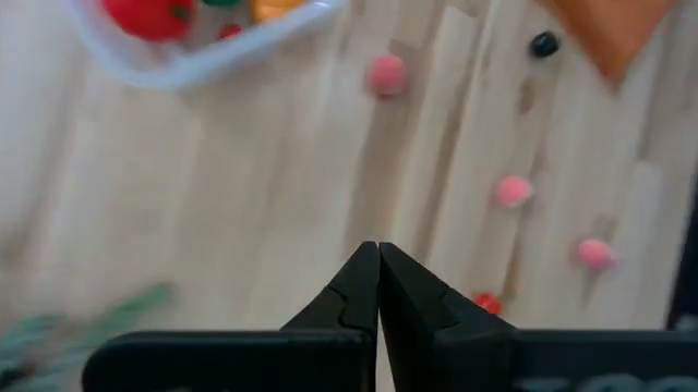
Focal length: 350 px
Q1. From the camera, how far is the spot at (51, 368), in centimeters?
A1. 26.6

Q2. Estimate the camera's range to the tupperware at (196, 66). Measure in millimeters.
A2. 216

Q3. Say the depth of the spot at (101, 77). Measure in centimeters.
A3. 26.7

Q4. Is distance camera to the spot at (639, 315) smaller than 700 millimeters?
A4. Yes.

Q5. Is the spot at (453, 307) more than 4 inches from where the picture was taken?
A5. No.

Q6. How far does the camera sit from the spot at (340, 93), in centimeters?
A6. 31.1

